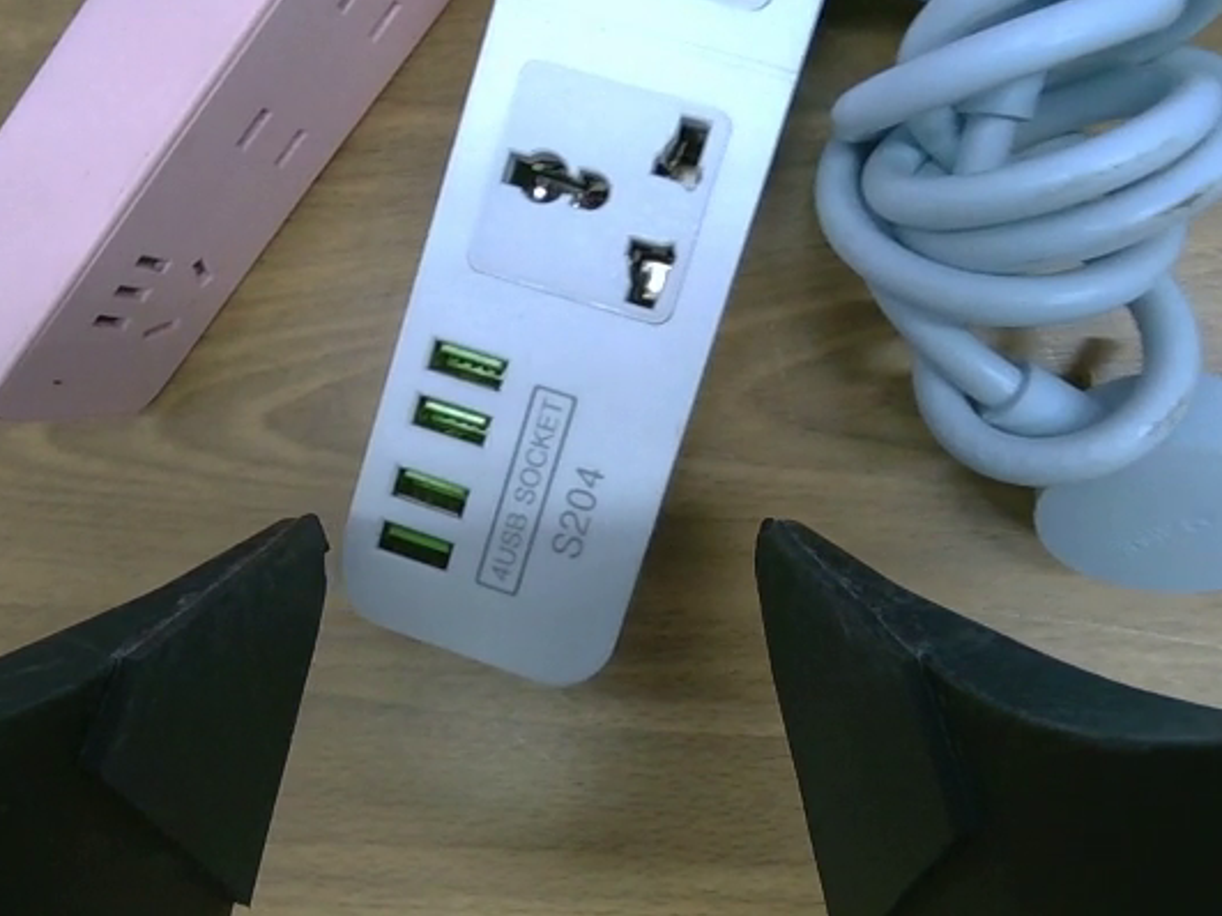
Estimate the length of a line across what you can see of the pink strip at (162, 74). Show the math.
Physical span ≈ 4.7 cm
Edge pixels: (78, 11), (310, 185)
Span in pixels = √((310 - 78)² + (185 - 11)²) = 290 px
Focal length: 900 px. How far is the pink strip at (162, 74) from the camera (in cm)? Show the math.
Depth = focal length × physical span / span in pixels = 900 × 4.7 / 290 = 14.6 cm
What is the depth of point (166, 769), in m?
0.09
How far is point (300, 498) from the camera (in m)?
0.18
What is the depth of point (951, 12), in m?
0.11
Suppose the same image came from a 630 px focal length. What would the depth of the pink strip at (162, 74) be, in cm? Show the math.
Depth = focal length × physical span / span in pixels = 630 × 4.7 / 290 = 10.2 cm
